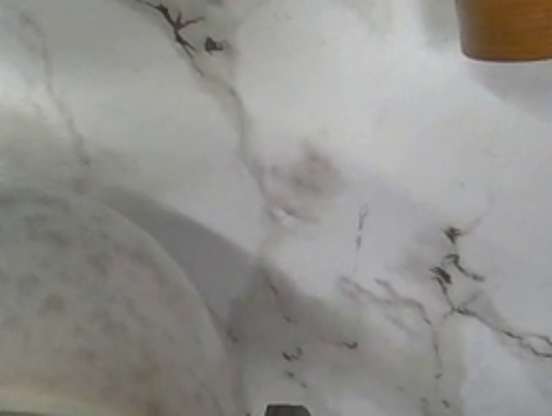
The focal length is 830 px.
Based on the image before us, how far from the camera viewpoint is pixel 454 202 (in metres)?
0.18

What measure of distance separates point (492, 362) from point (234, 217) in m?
0.07

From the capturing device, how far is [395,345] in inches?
7.60

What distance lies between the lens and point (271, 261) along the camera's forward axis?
18.6 cm

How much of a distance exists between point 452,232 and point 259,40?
5.9cm

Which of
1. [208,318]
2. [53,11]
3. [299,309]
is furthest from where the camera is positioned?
[299,309]

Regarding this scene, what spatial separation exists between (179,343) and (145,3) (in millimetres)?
79

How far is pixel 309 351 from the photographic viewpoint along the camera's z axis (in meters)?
0.19

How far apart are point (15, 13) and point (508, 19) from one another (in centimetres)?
9.4

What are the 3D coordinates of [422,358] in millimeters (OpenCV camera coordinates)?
(35, 36, 194)

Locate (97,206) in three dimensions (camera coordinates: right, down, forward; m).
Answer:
(-0.030, 0.000, 0.138)

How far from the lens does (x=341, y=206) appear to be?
7.18 inches

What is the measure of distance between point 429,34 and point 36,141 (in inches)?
3.30

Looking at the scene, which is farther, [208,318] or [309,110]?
[309,110]

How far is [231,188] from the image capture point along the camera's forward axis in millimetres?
180

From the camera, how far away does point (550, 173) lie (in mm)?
181

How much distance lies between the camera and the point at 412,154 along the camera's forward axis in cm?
17.9

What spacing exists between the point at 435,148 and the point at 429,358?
51 millimetres

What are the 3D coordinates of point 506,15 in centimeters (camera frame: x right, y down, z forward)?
(3.8, -3.1, 13.9)

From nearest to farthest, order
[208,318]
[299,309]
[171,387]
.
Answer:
[171,387] → [208,318] → [299,309]

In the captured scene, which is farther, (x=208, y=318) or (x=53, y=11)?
(x=53, y=11)

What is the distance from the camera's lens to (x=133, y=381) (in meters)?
0.10

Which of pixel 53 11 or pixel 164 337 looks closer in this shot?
pixel 164 337
